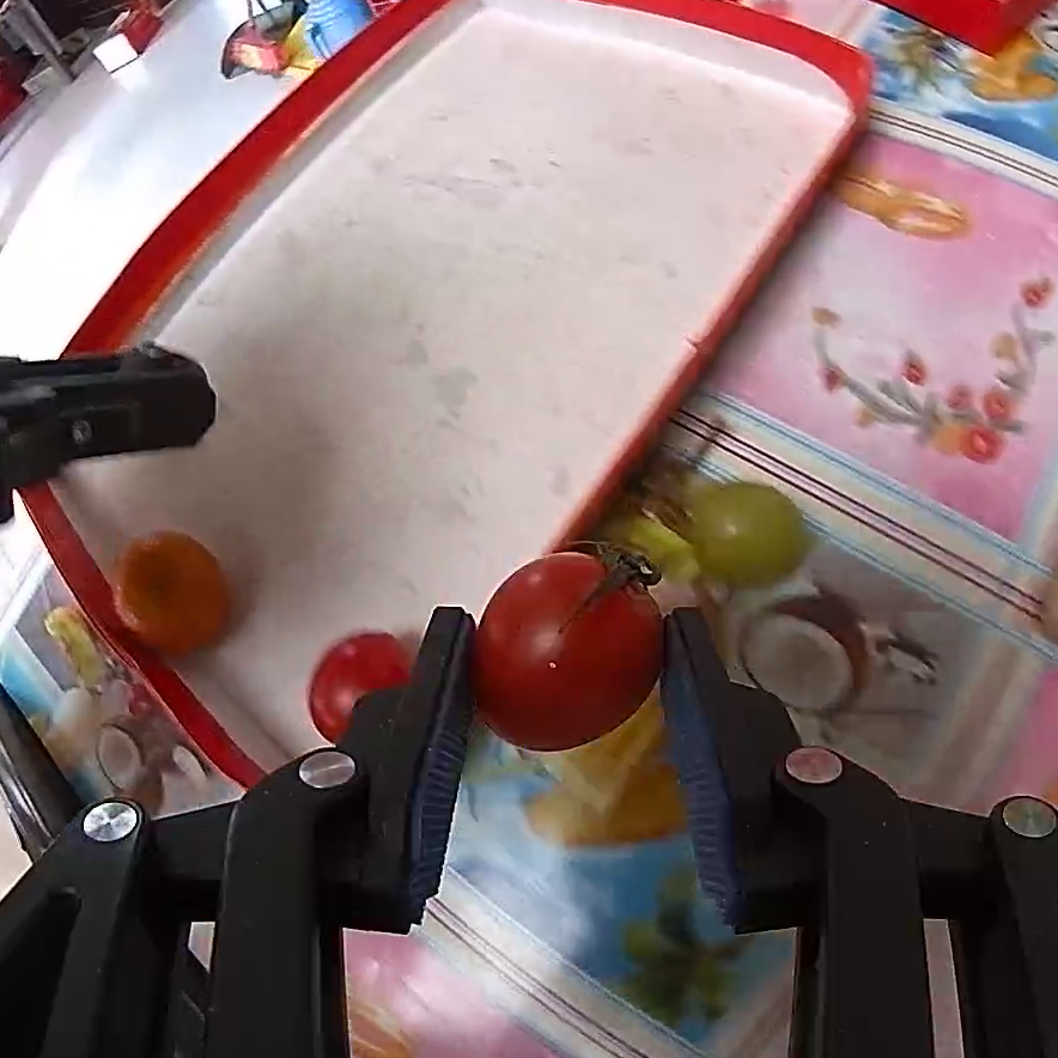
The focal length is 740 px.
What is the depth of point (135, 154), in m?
1.956
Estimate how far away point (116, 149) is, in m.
2.036
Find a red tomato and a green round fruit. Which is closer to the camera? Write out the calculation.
Red tomato: pixel (566, 655), depth ≈ 10.4 cm
Green round fruit: pixel (746, 531), depth ≈ 16.8 cm
Depths: 10.4 < 16.8
Closer to the camera: red tomato
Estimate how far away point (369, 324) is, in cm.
24.1
